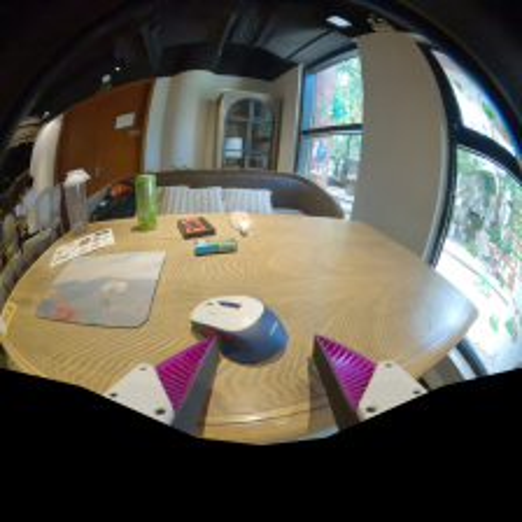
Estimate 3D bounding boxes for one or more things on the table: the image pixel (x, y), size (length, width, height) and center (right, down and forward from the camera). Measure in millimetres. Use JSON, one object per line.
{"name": "white and blue computer mouse", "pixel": [245, 329], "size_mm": [94, 49, 45], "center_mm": [-22, 70, 197]}

